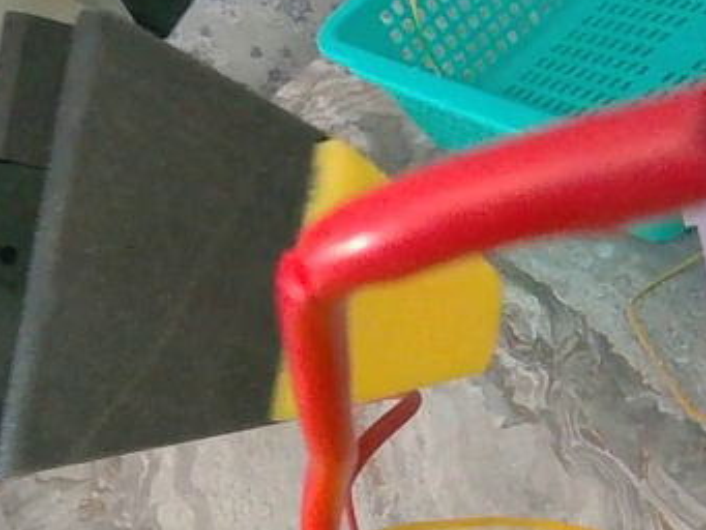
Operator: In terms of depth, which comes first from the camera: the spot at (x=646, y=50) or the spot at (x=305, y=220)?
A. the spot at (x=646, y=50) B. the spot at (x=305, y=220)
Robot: B
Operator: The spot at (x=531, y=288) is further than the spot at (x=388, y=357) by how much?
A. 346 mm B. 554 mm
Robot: A
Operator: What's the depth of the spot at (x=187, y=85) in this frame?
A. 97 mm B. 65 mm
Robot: A
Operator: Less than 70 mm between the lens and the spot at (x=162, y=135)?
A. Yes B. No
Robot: B
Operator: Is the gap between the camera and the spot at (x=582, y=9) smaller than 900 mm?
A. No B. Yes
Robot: B
